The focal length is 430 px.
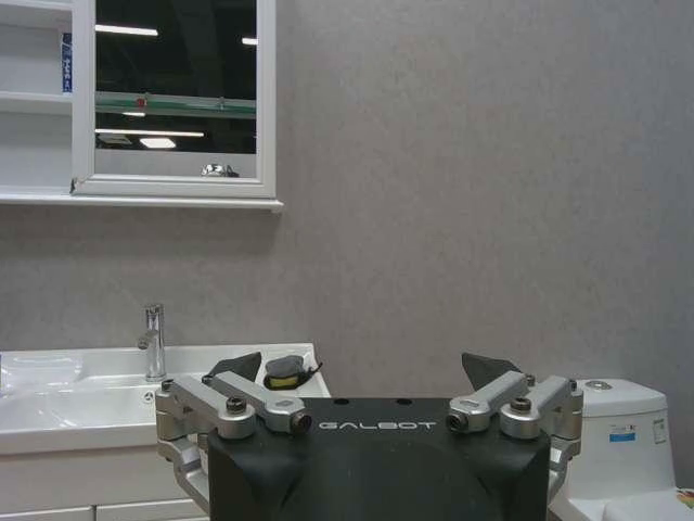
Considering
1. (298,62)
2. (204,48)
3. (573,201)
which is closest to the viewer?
(204,48)

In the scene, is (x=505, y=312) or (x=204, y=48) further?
(x=505, y=312)

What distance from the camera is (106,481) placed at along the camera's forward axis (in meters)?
0.67

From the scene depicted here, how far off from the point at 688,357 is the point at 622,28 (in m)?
1.10

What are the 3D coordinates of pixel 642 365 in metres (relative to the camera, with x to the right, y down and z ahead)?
(0.984, 0.331, 1.362)

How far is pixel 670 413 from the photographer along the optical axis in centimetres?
137.7

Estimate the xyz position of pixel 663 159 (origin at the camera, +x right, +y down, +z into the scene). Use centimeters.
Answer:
(106.8, -34.7, 138.4)

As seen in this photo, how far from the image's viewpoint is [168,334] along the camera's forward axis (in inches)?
44.29

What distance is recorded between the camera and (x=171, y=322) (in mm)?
1127

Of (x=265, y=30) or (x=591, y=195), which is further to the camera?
(x=591, y=195)

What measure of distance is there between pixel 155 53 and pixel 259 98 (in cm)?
27.3

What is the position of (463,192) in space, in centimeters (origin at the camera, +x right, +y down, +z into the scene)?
(36.8, -21.3, 126.7)

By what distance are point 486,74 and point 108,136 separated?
1075mm

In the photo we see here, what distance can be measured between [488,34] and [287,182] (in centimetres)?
77.3

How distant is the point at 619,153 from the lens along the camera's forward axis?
1358 millimetres

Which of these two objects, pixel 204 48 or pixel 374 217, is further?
pixel 374 217

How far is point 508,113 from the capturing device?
4.242 feet

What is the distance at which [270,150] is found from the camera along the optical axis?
41.76 inches

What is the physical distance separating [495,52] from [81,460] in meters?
1.44

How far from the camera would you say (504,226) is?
128.9 cm

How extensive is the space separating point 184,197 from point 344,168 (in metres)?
0.44

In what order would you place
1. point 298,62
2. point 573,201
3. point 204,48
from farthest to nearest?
point 573,201 > point 298,62 > point 204,48

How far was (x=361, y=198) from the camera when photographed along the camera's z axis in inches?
47.82
